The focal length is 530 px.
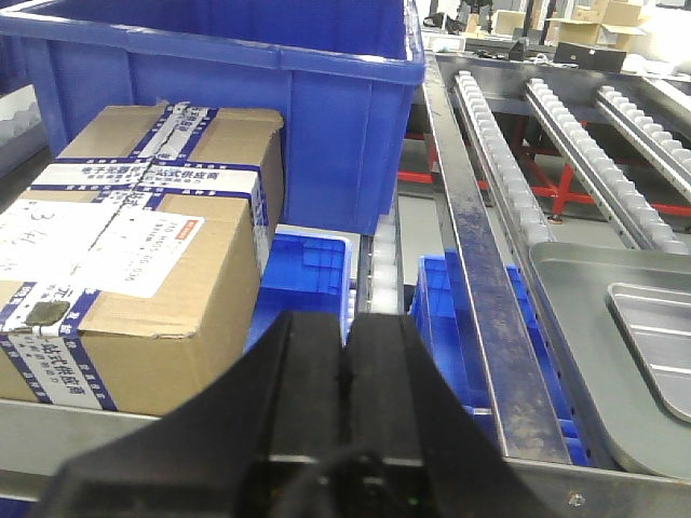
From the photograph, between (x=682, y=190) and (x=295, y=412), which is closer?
(x=295, y=412)

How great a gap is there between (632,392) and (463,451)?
35.8 centimetres

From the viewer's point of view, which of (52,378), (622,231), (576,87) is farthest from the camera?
(576,87)

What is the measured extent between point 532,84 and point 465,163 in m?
0.477

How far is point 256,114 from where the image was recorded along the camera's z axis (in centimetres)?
44.0

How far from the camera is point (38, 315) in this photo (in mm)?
261

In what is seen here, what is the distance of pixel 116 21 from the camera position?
0.580 metres

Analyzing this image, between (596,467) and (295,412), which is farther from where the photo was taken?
(596,467)

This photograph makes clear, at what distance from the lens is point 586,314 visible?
44.5 cm

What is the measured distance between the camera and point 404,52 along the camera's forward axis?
0.471 metres

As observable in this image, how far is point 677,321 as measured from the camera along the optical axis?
0.443 meters

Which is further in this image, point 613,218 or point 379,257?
point 613,218

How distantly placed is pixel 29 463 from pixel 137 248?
15.1cm

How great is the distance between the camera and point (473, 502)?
6.4cm

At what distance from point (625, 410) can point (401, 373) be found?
32.9cm

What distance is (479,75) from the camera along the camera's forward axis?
1.030m

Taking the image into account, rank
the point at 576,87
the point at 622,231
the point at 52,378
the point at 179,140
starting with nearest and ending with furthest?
the point at 52,378 → the point at 179,140 → the point at 622,231 → the point at 576,87

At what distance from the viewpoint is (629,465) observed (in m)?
0.317

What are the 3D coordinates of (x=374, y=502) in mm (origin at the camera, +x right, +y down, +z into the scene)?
(5, 36, 71)

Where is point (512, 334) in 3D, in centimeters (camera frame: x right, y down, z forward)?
(13.0, 7.2, 38.8)

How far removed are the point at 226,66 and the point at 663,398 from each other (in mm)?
397

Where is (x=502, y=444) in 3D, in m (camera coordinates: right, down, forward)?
(0.102, 0.126, 0.322)

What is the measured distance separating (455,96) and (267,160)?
2.199 feet
